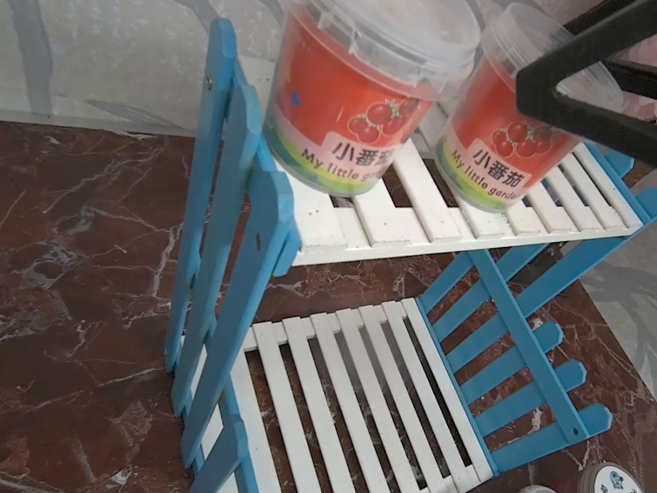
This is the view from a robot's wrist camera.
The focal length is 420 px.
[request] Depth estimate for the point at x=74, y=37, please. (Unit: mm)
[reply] 488 mm
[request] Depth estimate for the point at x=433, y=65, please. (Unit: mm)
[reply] 129 mm
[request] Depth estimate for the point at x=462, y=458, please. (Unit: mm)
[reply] 417 mm
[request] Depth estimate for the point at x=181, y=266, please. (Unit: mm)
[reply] 295 mm
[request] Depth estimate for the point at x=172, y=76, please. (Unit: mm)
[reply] 548 mm
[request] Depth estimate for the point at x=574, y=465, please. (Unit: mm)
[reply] 473 mm
